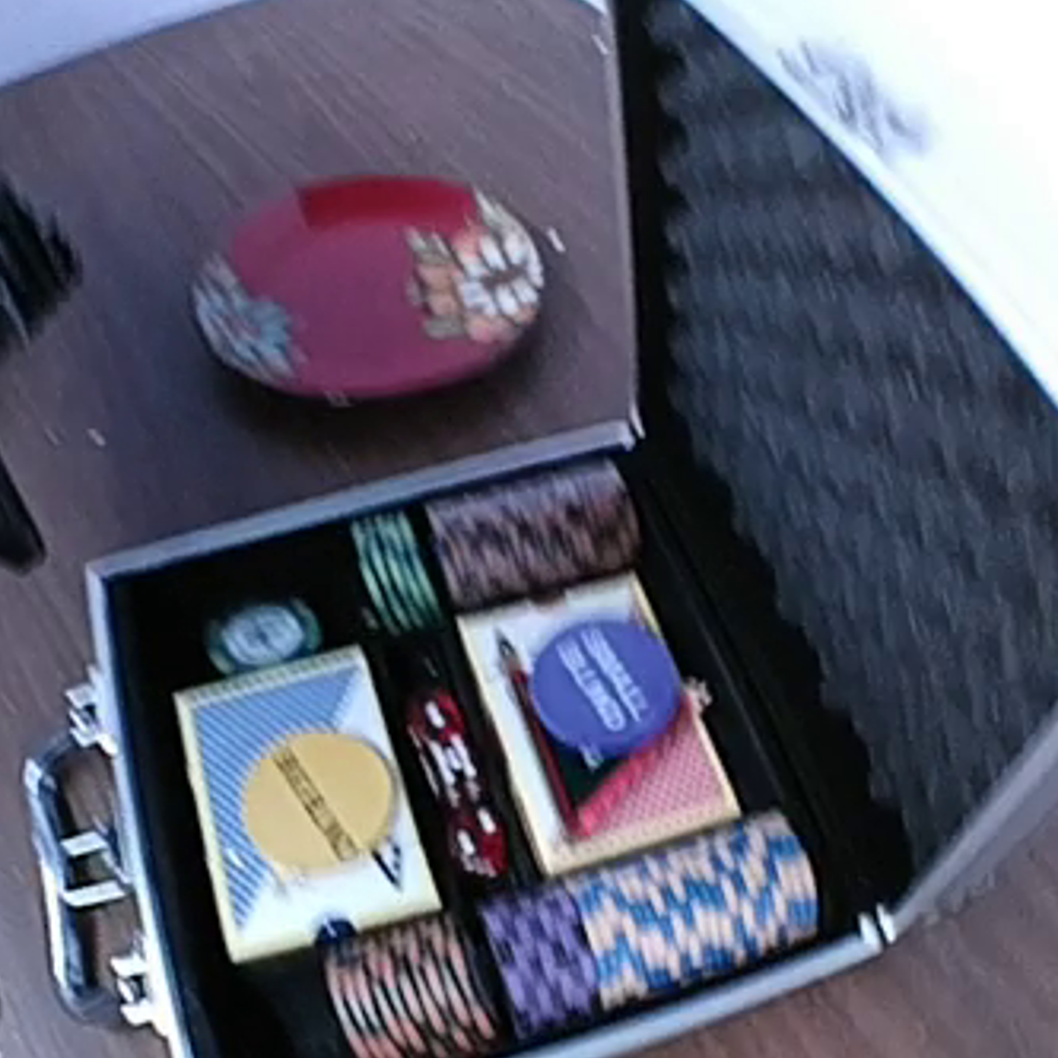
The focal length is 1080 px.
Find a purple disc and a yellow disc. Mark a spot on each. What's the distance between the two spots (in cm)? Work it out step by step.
Purple disc: pixel (611, 687), depth: about 32.8 cm
Yellow disc: pixel (319, 789), depth: about 32.7 cm
Gap across the image: about 9.5 cm
Depth gap = 32.8 - 32.7 = 0.1 cm
Straight-line distance = sqrt(gap across the image^2 + depth gap^2) = sqrt(9.5^2 + 0.1^2) = 9.5 cm
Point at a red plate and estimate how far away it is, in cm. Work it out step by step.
Position in the image: (363, 284)
Opposite edges: (195, 289), (541, 289)
Size in the image = 541 - 195 = 346 px
True size: about 15.7 cm
Distance from the camera = focal length * true size / size in the image = 1080 * 15.7 / 346 = 49.0 cm
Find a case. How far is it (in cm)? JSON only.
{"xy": [942, 560], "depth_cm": 21.1}
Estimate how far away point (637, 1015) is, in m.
0.284
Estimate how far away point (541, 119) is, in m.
0.561
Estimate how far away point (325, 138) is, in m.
0.562
